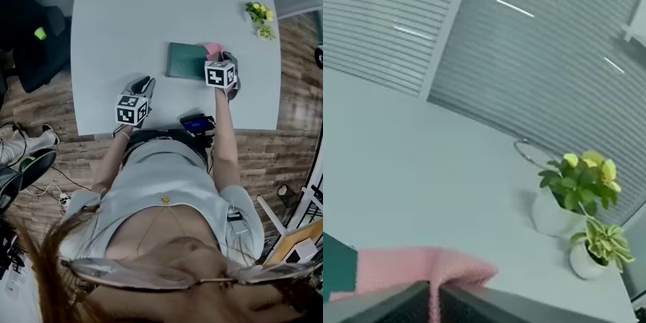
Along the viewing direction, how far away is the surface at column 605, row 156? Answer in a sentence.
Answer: It's about 76.9 centimetres away.
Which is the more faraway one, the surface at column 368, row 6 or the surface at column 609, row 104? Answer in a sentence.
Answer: I'd go with the surface at column 609, row 104.
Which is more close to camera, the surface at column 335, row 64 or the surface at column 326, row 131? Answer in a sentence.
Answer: That would be the surface at column 326, row 131.
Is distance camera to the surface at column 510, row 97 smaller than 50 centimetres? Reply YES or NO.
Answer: NO.
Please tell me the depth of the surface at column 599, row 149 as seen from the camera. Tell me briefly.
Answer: Looks like 75.9 centimetres.
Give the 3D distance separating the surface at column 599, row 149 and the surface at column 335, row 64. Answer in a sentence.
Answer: My estimate is 103.8 centimetres.
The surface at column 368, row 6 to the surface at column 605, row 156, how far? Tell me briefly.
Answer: ~100.1 centimetres
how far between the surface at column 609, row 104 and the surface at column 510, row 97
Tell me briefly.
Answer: Looks like 35.0 centimetres.
